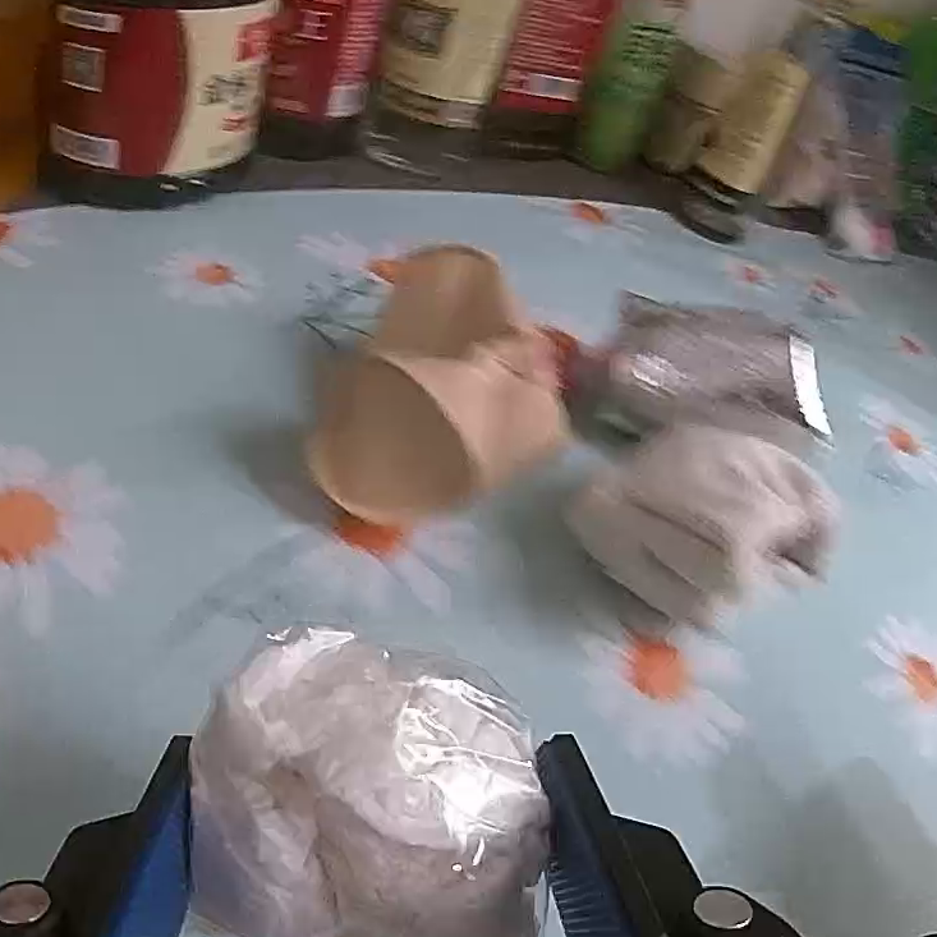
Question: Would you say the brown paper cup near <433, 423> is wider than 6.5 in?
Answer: Nope

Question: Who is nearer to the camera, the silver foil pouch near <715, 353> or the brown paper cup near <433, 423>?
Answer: The brown paper cup

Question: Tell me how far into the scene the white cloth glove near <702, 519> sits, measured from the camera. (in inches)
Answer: About 7.7 in

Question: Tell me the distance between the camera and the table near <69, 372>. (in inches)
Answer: About 9.6 in

